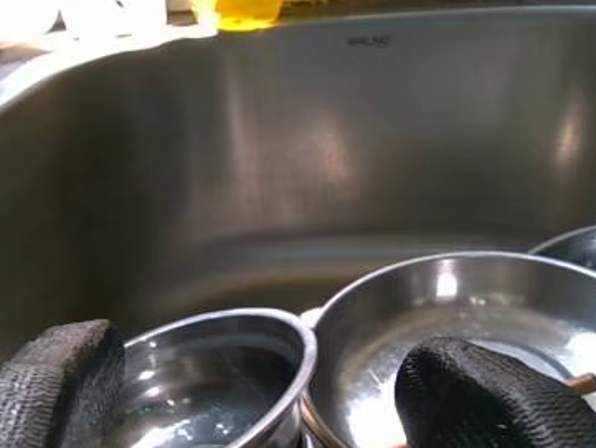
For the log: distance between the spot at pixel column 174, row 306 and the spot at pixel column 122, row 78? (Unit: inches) Estimated: 6.4 in.
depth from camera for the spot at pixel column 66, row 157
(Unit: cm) Maybe 40.8 cm.
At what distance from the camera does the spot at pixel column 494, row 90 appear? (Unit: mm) Close to 517 mm.
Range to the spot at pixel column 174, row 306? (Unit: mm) 470 mm or so.
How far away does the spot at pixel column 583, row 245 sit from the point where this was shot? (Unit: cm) Somewhere near 44.0 cm.
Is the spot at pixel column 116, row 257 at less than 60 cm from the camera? yes
